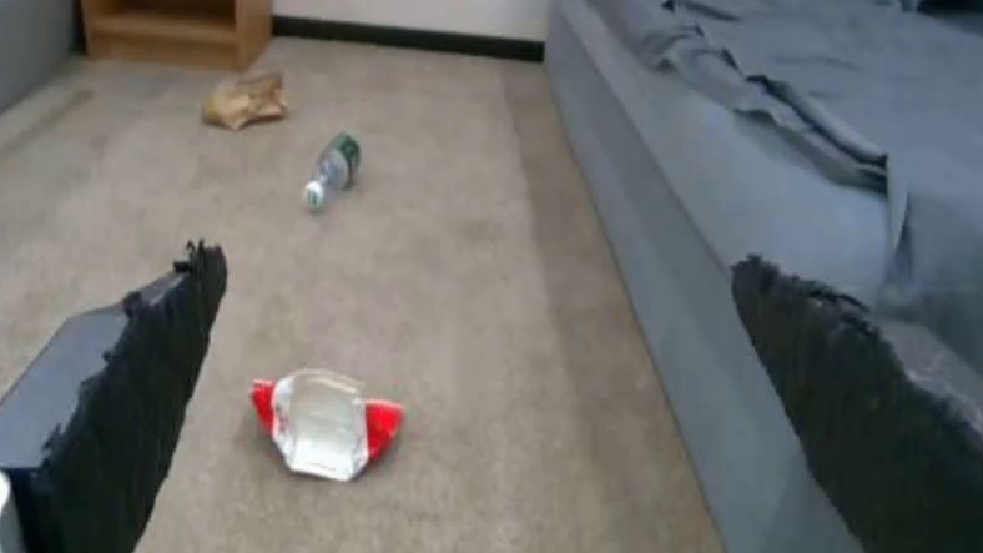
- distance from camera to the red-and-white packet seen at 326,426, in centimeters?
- approx. 61.3 cm
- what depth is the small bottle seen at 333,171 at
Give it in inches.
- approx. 41.5 in
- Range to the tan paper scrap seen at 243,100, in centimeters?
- approx. 128.3 cm
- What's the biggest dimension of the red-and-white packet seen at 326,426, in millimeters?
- approx. 145 mm
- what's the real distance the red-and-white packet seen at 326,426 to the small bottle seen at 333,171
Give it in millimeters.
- approx. 510 mm
